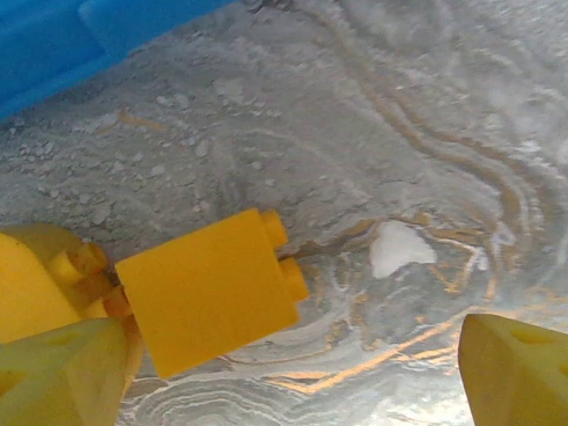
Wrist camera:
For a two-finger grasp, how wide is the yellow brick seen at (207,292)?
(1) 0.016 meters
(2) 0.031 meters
2
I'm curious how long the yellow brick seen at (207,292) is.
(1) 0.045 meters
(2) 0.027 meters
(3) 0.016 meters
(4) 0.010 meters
1
